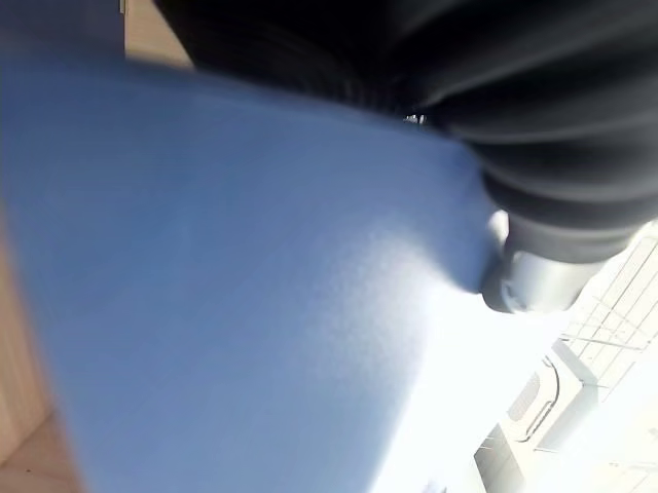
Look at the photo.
[request] From the camera's point of view, which is nearer: pixel column 368, row 402 or pixel column 468, row 143?
[reply] Pixel column 468, row 143
[request] What distance is pixel column 116, row 306 from the camera at?
[reply] About 6.2 cm
[request] How far back from the lens is pixel column 117, row 152?
[reply] About 4.6 cm
[request] From the camera's point of view, is pixel column 280, row 410 more than 14 cm away?
[reply] Nope
[request] Order pixel column 559, row 323 and pixel column 337, row 303 by distance to the camera: which is closest?
[reply] Pixel column 337, row 303
[request] Find the distance between pixel column 559, row 323 and pixel column 337, row 303.
[reply] About 8.5 cm
